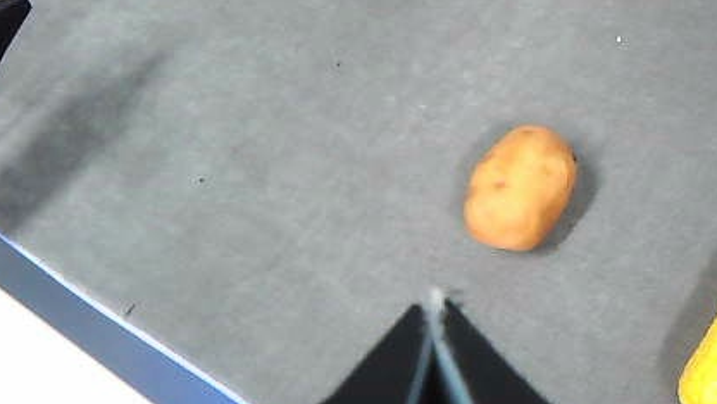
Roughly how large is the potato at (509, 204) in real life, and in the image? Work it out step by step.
Physical size ≈ 8.6 cm
Endpoints: (485, 244), (554, 132)
Apparent size = √((554 − 485)² + (244 − 132)²) = 132 px
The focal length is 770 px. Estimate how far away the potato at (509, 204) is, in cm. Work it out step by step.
Depth = focal length × physical size / apparent size = 770 × 8.6 / 132 = 50.2 cm
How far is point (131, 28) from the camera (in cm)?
70.3
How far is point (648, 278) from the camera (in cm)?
49.1
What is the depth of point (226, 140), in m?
0.615
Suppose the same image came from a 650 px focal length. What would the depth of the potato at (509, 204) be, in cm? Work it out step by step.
Depth = focal length × physical size / apparent size = 650 × 8.6 / 132 = 42.3 cm
